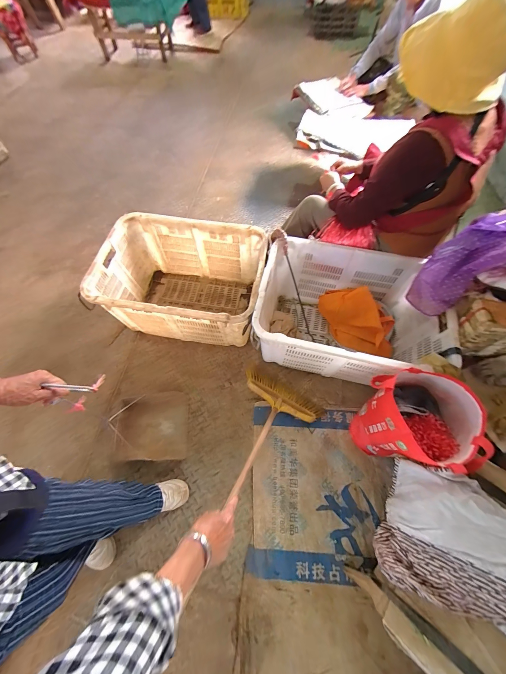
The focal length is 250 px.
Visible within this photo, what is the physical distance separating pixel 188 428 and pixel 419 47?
133.7 cm

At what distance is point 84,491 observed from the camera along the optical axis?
53.0 centimetres

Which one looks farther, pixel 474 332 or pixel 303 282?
pixel 303 282

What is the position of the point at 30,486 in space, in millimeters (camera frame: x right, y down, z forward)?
(-357, 240, 398)

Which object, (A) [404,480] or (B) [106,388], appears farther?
(B) [106,388]

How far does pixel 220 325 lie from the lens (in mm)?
932

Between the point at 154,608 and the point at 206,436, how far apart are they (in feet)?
2.366

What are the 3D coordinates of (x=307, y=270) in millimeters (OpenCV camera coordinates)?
(246, -297, 1107)

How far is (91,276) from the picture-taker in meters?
0.929

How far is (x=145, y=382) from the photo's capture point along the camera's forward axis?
3.592 feet

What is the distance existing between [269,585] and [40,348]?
142.5cm

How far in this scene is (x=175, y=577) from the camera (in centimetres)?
36.2

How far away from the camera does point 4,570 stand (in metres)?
0.323

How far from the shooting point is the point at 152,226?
1.090 meters

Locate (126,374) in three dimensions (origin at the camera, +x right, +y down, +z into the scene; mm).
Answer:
(-574, 171, 1128)

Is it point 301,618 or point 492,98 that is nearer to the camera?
point 492,98

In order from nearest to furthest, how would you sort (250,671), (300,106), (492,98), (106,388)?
(492,98)
(250,671)
(106,388)
(300,106)

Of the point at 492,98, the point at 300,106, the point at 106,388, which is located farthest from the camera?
the point at 300,106

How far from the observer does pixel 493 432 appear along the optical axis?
0.709 metres

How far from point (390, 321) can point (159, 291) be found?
1.140 m

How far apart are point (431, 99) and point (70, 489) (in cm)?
126.8

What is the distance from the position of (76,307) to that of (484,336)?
5.468ft

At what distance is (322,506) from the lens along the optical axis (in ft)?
2.961
